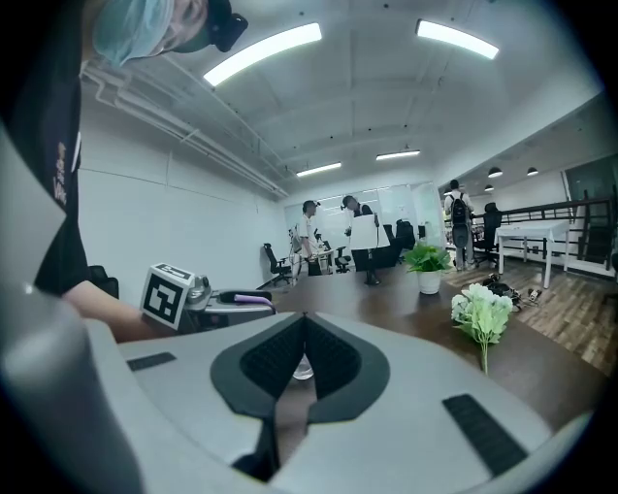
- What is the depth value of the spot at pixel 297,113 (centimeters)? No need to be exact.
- 240 cm
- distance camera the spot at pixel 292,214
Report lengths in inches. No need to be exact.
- 198 in
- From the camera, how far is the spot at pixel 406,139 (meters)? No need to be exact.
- 3.17 m
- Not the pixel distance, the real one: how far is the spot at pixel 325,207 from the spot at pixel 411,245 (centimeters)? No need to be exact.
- 285 cm
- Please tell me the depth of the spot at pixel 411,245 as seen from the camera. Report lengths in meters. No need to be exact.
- 3.58 m
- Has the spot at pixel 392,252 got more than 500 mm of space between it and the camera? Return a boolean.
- true
